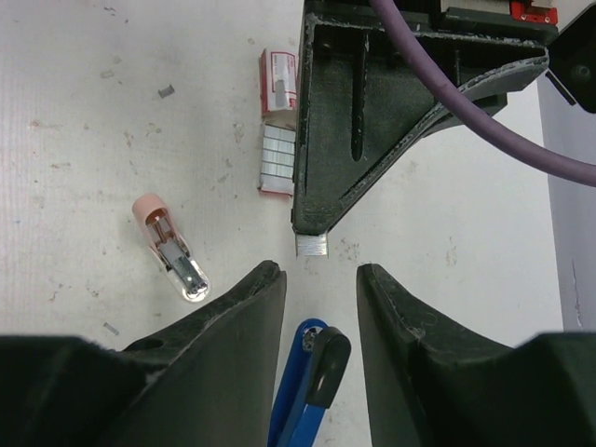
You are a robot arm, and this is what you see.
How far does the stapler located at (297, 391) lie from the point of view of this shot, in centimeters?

Maybe 37.7 centimeters.

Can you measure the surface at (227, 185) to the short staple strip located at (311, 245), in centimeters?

Around 25.1 centimeters.

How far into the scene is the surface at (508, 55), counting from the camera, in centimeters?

The surface at (508, 55) sits about 15.8 centimeters away.

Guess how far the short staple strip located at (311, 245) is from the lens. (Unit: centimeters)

Somewhere near 15.8 centimeters.

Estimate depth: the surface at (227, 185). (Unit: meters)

It's roughly 0.394 meters from the lens.

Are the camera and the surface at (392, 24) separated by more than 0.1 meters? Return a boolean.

true

